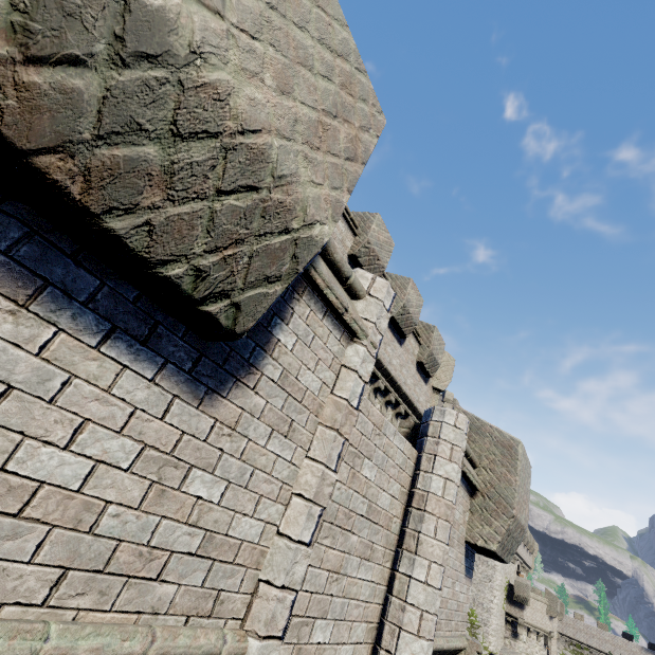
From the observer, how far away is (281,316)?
2196mm

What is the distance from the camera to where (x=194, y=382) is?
170 cm

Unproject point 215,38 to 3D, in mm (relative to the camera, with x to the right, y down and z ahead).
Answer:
(-404, -1039, 1225)

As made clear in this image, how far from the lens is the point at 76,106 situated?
103 cm

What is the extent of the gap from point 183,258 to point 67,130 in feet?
1.64

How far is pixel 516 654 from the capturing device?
2930 cm

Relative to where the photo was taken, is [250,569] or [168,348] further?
[250,569]

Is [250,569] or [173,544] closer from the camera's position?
[173,544]

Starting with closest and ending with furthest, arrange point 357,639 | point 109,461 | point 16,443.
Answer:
point 16,443 → point 109,461 → point 357,639

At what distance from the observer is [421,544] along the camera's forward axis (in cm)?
415

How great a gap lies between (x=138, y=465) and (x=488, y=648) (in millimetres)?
44295

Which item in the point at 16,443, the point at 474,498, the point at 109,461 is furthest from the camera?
the point at 474,498

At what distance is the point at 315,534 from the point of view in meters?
2.27

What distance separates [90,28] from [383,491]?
176 inches

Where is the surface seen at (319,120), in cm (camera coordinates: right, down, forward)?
(-4, -103, 169)

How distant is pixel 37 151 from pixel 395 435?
4258 mm

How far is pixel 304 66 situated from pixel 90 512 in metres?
2.16

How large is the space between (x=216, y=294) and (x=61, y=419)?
0.74 m

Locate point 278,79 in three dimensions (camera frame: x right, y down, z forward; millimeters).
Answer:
(-211, -1074, 1474)

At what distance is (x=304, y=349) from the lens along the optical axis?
2357mm

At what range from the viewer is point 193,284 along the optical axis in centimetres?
139

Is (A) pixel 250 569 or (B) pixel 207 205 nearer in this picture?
(B) pixel 207 205

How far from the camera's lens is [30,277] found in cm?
122
